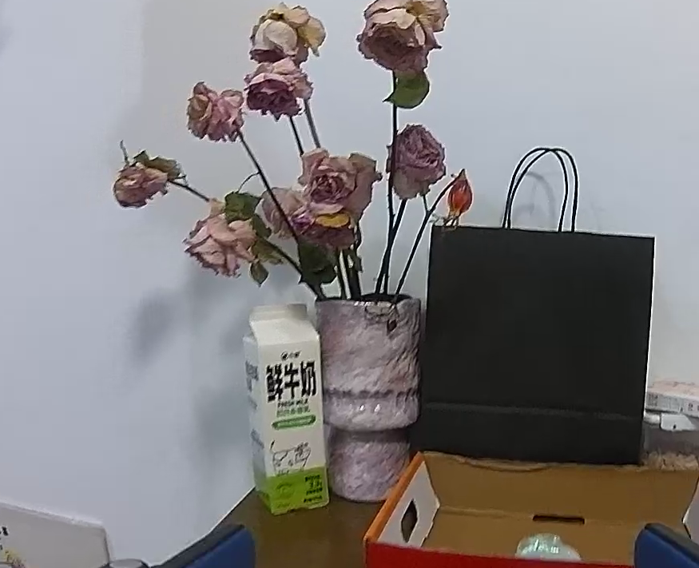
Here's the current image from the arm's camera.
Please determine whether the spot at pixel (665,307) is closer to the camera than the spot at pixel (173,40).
Yes

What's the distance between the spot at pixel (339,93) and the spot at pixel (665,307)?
51 cm

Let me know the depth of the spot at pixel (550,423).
62 cm

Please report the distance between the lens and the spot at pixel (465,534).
58 cm

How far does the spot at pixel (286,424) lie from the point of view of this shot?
65 cm

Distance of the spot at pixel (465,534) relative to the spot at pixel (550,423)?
16 cm

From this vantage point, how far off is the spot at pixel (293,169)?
80 cm

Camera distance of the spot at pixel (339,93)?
79 cm

